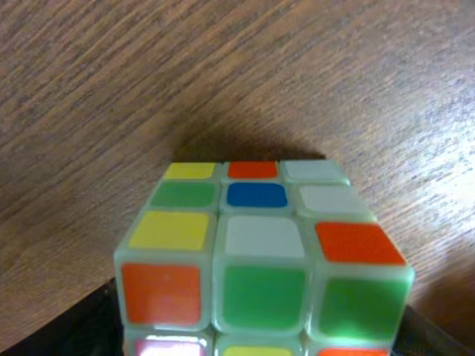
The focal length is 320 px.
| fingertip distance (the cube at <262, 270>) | 3.6 centimetres |
